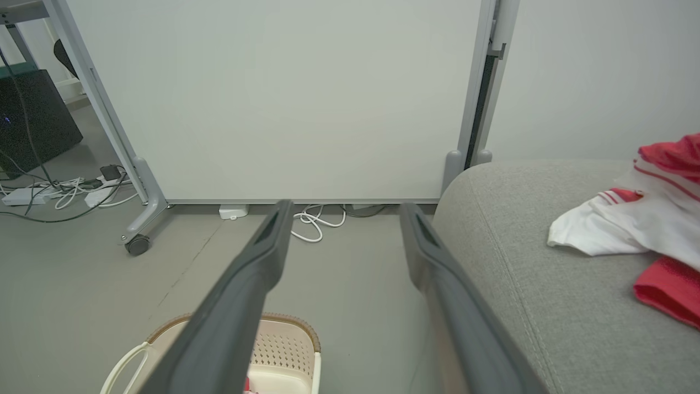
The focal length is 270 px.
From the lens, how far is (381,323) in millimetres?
590

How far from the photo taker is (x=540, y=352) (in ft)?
0.698

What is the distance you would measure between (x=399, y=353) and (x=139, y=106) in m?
0.903

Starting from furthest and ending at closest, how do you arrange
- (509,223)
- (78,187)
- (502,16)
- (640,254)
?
(78,187), (502,16), (509,223), (640,254)

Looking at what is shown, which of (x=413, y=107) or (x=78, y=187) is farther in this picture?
(x=78, y=187)

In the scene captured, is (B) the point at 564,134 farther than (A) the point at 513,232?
Yes

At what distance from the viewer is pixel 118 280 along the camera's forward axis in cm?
71.8

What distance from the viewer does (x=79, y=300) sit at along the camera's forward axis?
2.187ft

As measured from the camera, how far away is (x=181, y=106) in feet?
2.336

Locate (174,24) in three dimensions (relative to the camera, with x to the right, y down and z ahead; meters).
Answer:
(-0.408, -0.402, 0.597)

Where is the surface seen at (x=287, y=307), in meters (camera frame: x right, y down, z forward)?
(-0.150, 0.261, 0.635)

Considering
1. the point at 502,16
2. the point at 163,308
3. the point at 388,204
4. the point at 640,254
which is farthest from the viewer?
the point at 388,204

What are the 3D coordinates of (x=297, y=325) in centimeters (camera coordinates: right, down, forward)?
(-8.5, 20.9, 43.3)

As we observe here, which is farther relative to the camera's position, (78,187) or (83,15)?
(78,187)

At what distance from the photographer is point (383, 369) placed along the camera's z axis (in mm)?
512

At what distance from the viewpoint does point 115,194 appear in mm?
1104

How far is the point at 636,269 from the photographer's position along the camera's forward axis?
0.234 meters

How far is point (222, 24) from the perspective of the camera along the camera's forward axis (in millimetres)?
592

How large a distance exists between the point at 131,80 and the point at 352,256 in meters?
0.757

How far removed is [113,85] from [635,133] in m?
1.381

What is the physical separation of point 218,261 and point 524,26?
95.2 centimetres

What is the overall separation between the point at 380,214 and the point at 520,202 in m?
0.568
